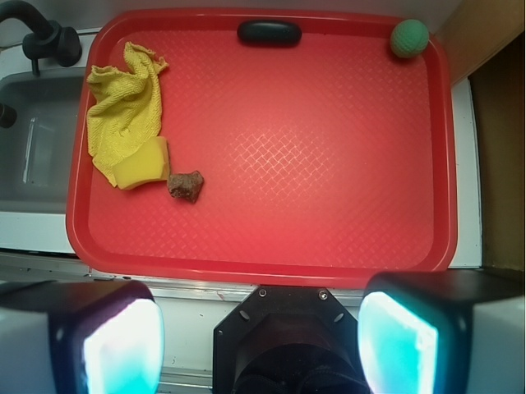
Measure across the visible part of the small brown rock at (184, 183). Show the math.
True span ≈ 2.5 cm
Edges: (180, 198), (188, 173)
Span in the image = √((188 - 180)² + (198 - 173)²) = 26 px
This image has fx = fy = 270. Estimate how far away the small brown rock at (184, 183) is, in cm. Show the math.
Depth = focal length × true span / span in the image = 270 × 2.5 / 26 = 26.0 cm
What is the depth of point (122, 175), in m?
0.27
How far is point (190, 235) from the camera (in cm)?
27.4
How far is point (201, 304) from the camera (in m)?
0.27
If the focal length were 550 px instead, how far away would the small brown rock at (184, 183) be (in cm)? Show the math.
Depth = focal length × true span / span in the image = 550 × 2.5 / 26 = 52.9 cm
